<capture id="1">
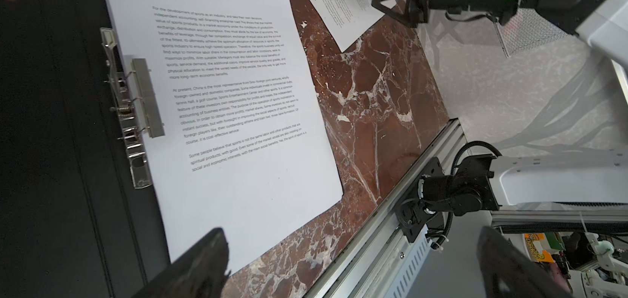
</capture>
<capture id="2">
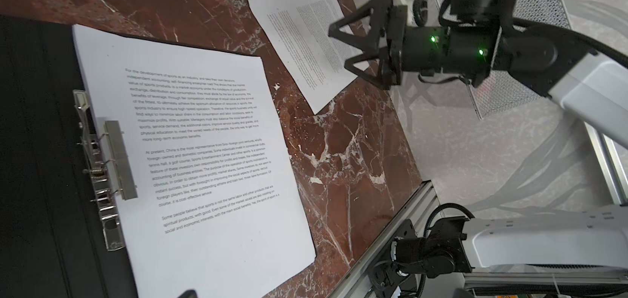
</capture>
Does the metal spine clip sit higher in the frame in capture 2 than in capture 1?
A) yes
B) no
B)
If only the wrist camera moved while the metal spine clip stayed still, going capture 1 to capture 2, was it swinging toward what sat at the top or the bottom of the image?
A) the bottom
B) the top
B)
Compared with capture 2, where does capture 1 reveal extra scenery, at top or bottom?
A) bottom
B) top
A)
